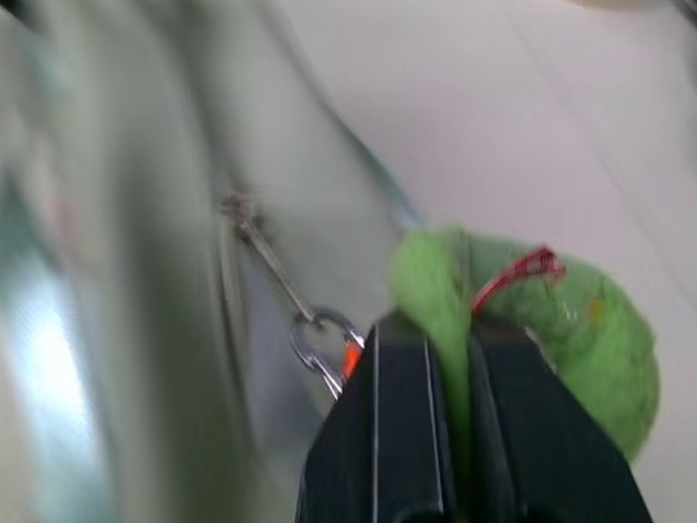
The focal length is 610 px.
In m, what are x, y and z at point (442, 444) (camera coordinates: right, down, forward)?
(0.010, 0.019, 0.062)

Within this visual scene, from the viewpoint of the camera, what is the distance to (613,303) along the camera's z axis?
0.346 ft

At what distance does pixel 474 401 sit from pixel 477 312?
15mm

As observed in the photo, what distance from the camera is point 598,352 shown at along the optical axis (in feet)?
0.331

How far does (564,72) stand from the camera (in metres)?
0.411

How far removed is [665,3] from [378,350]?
0.513m

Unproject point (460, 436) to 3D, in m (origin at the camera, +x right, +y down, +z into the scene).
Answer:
(0.014, 0.022, 0.073)

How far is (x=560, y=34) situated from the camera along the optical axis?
431mm

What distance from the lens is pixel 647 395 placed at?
0.101m

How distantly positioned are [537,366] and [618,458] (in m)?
0.014

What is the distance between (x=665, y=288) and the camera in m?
0.332

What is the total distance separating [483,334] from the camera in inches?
3.03

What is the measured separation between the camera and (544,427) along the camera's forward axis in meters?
0.063

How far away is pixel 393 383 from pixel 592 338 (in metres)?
0.049

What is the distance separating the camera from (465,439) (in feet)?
0.239

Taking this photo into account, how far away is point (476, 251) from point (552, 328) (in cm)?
2.2

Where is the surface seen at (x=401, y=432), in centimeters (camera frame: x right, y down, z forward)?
(0.6, 1.8, 6.3)
